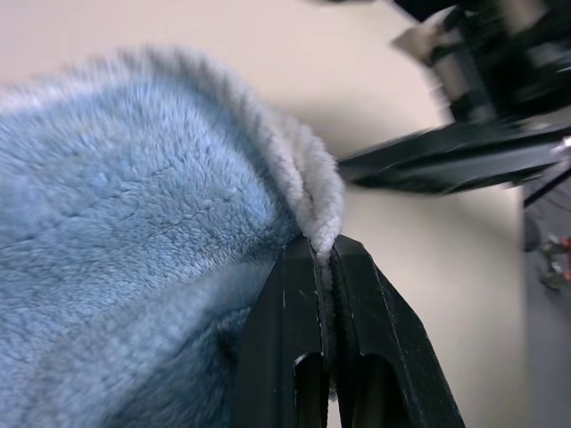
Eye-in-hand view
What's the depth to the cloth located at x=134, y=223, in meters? Estimated at 0.090 m.
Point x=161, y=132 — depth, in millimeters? Approximately 97 mm.
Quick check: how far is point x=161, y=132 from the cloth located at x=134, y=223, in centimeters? Somewhere around 2.6 cm.
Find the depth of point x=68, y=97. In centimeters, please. That's 9.4 cm.
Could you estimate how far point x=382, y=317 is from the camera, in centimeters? It's about 6.4 cm away.
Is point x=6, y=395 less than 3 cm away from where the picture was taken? nope
